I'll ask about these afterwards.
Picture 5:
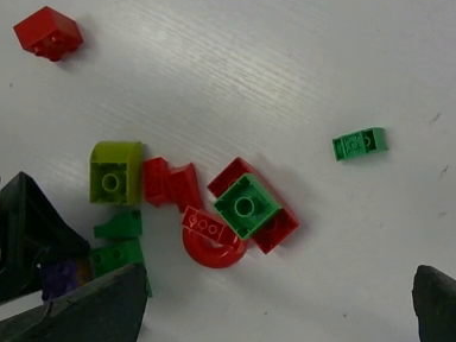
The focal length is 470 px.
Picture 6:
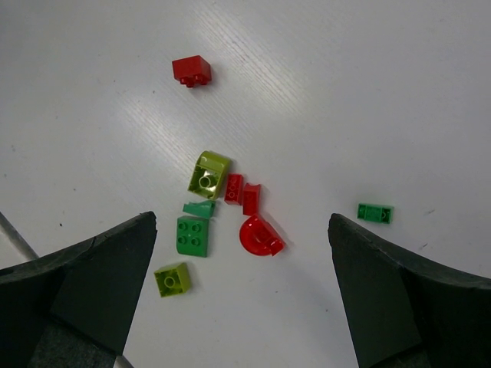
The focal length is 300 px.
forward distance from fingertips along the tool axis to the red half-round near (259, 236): 83 mm.
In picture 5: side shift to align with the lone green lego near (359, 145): 47 mm to the right.
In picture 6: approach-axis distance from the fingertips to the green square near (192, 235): 90 mm.
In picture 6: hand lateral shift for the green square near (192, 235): 63 mm to the left.
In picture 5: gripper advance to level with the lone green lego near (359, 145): 156 mm.
